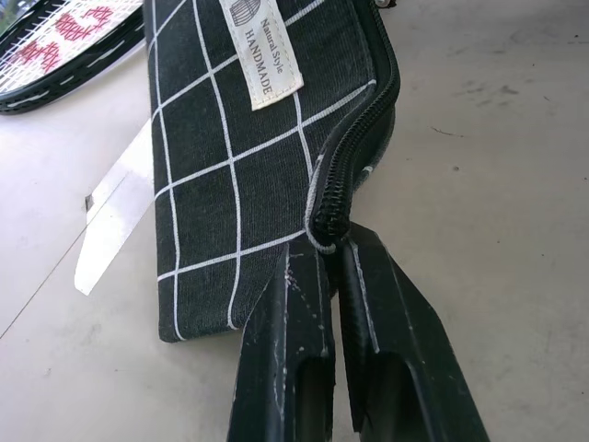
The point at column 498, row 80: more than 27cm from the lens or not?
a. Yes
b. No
b. No
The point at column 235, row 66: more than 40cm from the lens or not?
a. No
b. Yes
a. No
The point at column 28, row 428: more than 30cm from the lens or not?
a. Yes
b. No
b. No
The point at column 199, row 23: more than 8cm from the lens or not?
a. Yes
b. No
a. Yes
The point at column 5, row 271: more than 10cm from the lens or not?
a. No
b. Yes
b. Yes
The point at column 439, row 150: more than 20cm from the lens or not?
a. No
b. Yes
a. No
